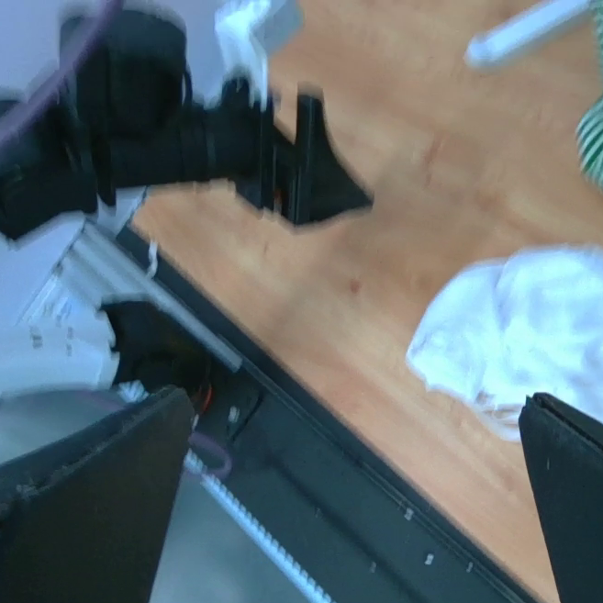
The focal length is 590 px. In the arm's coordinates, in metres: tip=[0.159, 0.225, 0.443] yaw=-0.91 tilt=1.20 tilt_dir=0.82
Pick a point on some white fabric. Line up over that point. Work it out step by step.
White fabric: at (551, 319)
Going straight down, the gripper lands at: (537, 471)
Gap right in the image ~ 0.027 m
Gap up in the image ~ 0.131 m
Image right, in the arm's axes = (cos(yaw), sin(yaw)) = (cos(-0.91), sin(-0.91)) = (0.614, -0.790)
Image up, in the arm's axes = (-sin(yaw), cos(yaw)) = (0.790, 0.614)
Move = gap right * image right + gap up * image up = 0.027 * (0.614, -0.790) + 0.131 * (0.790, 0.614) = (0.120, 0.059) m
New position = tip + move = (0.159, 0.225) + (0.120, 0.059) = (0.279, 0.284) m
Distance to move = sqrt(0.120**2 + 0.059**2) = 0.134 m
Lined up before the move (within 0.02 m)? 0.134 >= 0.02, so no
